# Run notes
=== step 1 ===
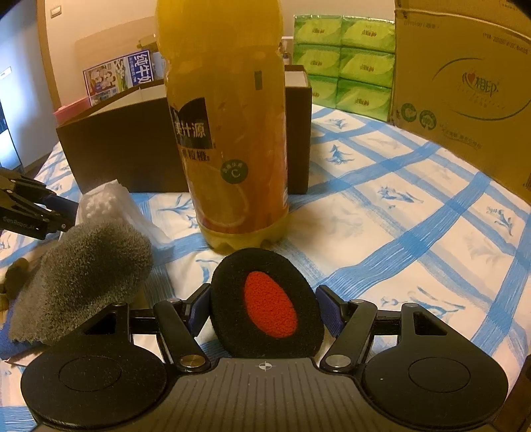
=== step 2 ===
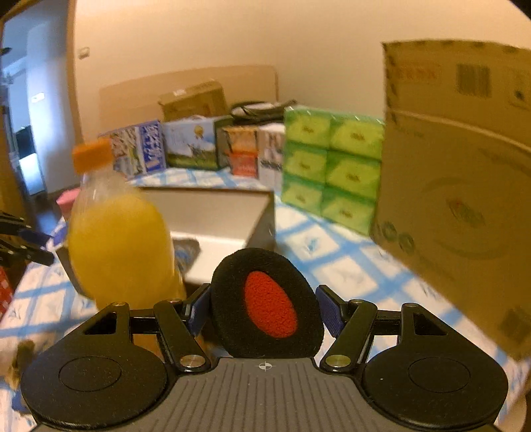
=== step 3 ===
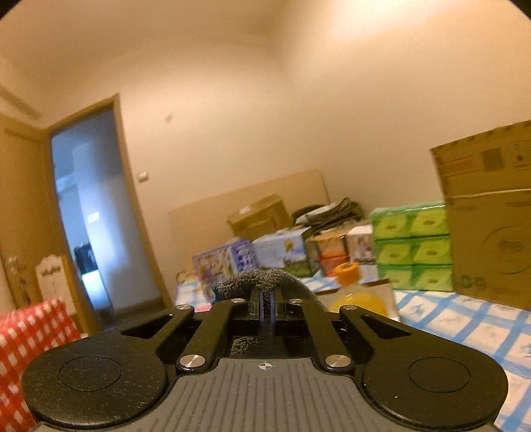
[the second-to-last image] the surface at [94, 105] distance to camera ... 130 centimeters
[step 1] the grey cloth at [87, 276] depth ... 12 centimeters
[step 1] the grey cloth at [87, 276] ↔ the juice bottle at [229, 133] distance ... 13 centimeters
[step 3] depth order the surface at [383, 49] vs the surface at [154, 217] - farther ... the surface at [154, 217]
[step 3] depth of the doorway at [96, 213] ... 262 centimeters
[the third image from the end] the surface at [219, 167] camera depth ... 16 centimeters
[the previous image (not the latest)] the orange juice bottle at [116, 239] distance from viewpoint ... 14 centimeters
